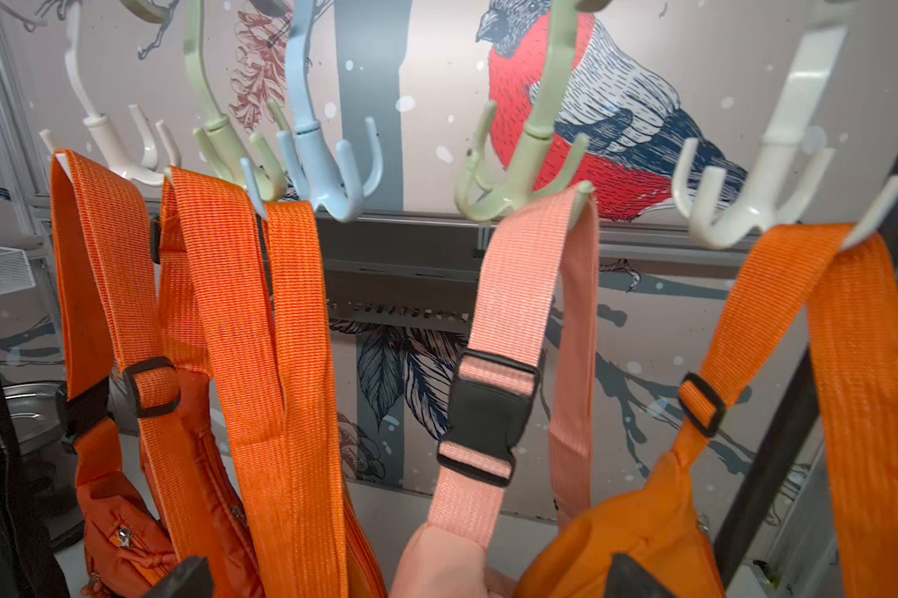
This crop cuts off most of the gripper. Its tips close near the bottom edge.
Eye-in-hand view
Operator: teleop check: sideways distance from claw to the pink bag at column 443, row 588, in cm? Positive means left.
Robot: -2.1
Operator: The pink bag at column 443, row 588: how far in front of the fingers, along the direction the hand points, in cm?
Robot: 8.9
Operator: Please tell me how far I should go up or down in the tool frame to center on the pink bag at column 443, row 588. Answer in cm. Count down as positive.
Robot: 13.6
